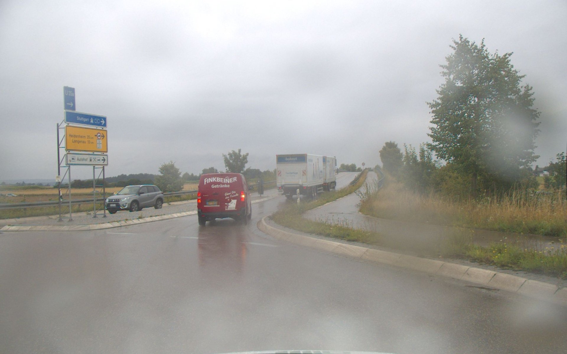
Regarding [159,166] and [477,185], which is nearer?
[477,185]

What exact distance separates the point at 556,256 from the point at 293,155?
31495mm

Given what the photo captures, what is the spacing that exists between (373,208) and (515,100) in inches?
263

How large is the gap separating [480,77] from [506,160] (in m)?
3.30

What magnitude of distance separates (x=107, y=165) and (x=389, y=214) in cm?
1259

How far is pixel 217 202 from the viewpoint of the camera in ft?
57.2

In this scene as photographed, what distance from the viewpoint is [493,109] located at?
54.5 ft

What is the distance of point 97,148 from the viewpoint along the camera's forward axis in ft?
68.0

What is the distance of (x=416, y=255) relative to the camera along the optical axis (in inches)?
336

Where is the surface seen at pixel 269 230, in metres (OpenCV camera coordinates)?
(-0.57, 1.66, 14.80)

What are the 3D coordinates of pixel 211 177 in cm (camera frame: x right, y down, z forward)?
(-279, 11, 1728)

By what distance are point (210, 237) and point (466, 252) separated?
10.8m

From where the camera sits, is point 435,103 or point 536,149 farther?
point 435,103

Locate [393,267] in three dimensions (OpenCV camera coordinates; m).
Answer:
(1.83, 1.56, 8.31)

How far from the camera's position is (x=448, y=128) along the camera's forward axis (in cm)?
1943

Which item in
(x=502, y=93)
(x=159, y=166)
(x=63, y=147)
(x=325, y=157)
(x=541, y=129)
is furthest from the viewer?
(x=159, y=166)

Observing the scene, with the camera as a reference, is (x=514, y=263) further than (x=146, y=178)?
No

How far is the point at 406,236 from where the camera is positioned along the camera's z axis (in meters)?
9.62

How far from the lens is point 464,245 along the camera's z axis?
8563 mm

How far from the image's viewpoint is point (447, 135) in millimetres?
19871

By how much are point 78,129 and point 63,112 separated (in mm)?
922

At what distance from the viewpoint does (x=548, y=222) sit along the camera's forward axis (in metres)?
10.7

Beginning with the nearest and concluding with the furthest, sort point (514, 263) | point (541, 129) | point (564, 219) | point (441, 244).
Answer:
point (514, 263) → point (441, 244) → point (564, 219) → point (541, 129)
